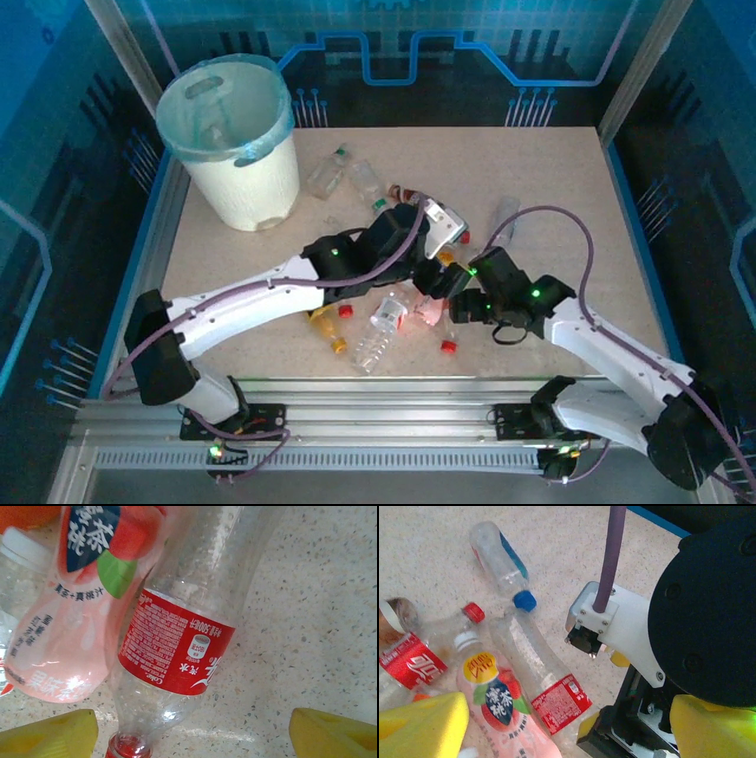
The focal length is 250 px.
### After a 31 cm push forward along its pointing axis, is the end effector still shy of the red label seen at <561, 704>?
no

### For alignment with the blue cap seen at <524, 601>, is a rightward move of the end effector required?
no

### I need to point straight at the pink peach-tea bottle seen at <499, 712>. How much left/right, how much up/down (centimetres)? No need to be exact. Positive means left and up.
7, -13

